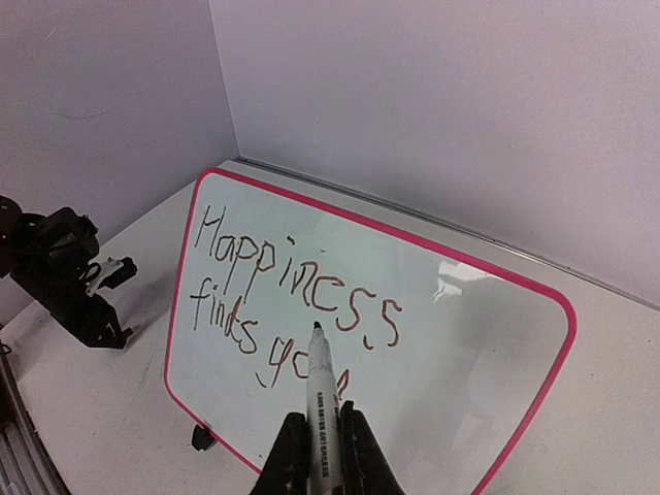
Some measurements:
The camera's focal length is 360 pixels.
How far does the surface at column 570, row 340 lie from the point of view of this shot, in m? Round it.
0.18 m, roughly.

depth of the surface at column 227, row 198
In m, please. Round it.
Around 0.32 m.

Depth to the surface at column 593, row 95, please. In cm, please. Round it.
Around 36 cm.

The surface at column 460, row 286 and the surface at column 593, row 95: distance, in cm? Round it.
roughly 40 cm

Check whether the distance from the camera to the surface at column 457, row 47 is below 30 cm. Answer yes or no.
No

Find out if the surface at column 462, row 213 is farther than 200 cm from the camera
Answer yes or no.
No

